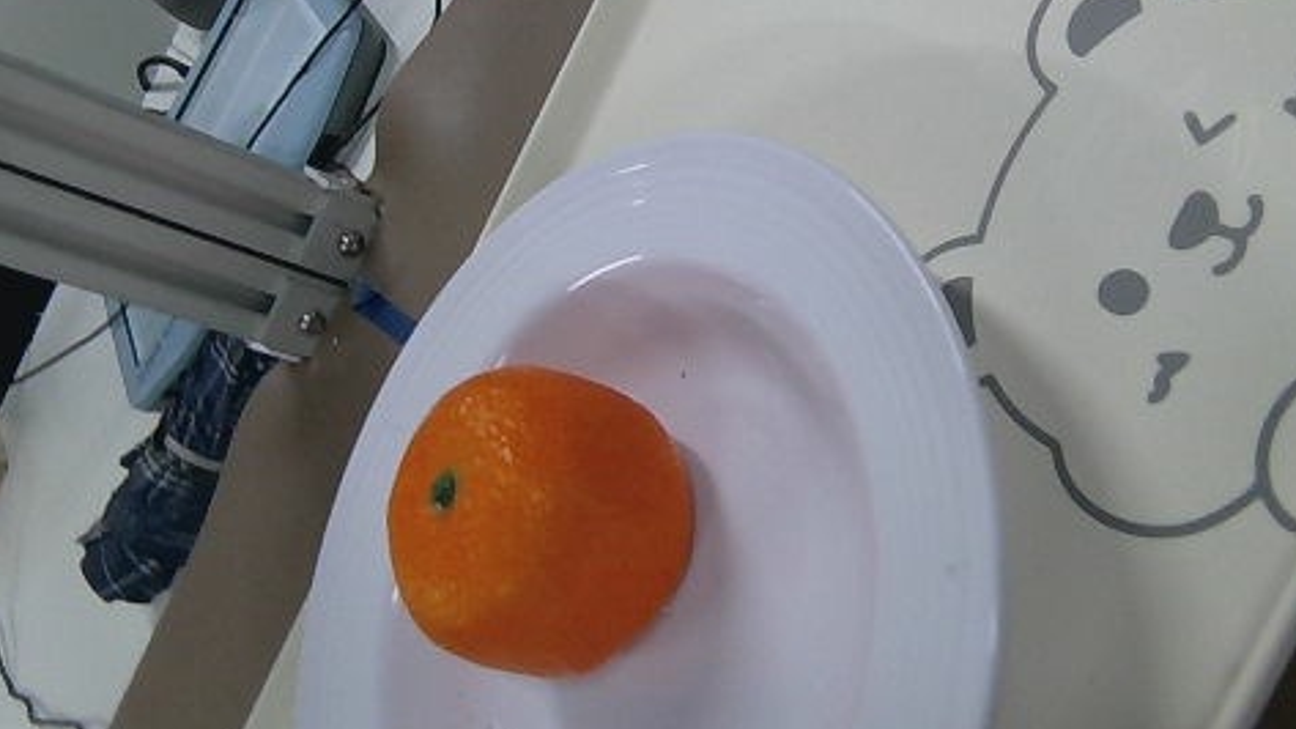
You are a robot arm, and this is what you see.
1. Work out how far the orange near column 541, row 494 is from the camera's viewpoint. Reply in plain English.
In this image, the depth of the orange near column 541, row 494 is roughly 25.1 cm.
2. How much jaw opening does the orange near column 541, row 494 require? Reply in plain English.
Edge to edge, the orange near column 541, row 494 spans 6.4 cm.
